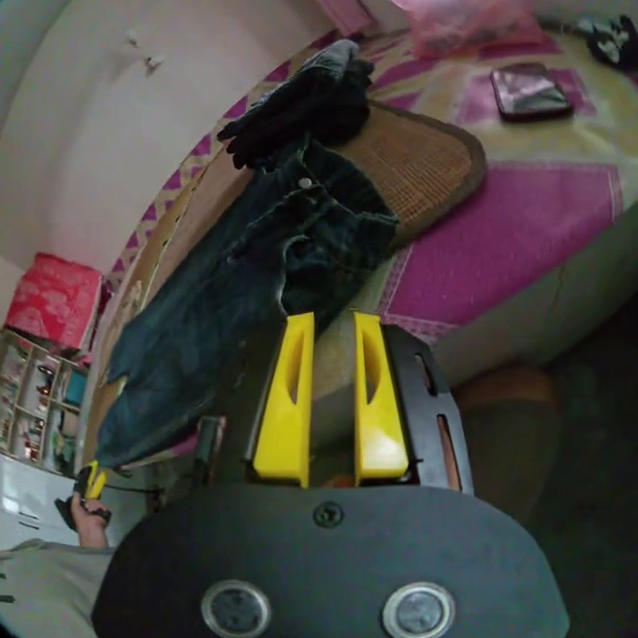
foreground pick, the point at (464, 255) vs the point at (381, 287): point at (464, 255)
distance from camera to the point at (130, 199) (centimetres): 191.3
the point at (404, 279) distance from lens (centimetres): 22.6
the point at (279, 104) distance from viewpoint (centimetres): 39.2
